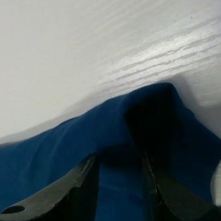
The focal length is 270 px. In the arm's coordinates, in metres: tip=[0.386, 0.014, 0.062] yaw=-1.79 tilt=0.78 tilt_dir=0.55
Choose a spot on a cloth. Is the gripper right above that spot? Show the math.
Cloth: pixel (13, 169)
Where the gripper would land: (121, 156)
Gap right in the image ~ -0.134 m
Gap up in the image ~ -0.055 m
Image right, in the arm's axes = (cos(yaw), sin(yaw)) = (cos(-1.79), sin(-1.79)) = (-0.217, -0.976)
Image up, in the arm's axes = (-sin(yaw), cos(yaw)) = (0.976, -0.217)
Move = gap right * image right + gap up * image up = -0.134 * (-0.217, -0.976) + (-0.055) * (0.976, -0.217) = (-0.025, 0.143) m
Target = tip + move = (0.386, 0.014) + (-0.025, 0.143) = (0.361, 0.157) m
Length of the move = sqrt((-0.025)**2 + 0.143**2) = 0.145 m
Lined up (within 0.02 m)? 0.145 >= 0.02, so no
